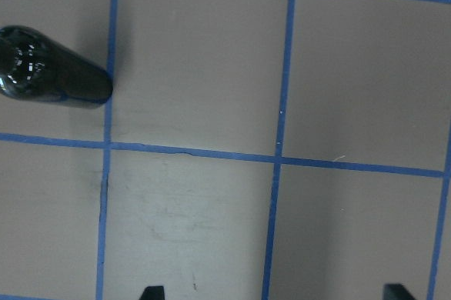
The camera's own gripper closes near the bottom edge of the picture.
> Robot, how far forward along the tool axis is the bottle seen at x=37, y=69 from your fingertips? (Unit: meters) Just the number.
0.191
> Is the bottle seen at x=37, y=69 located at the right of the gripper, in this picture? (Y/N)
N
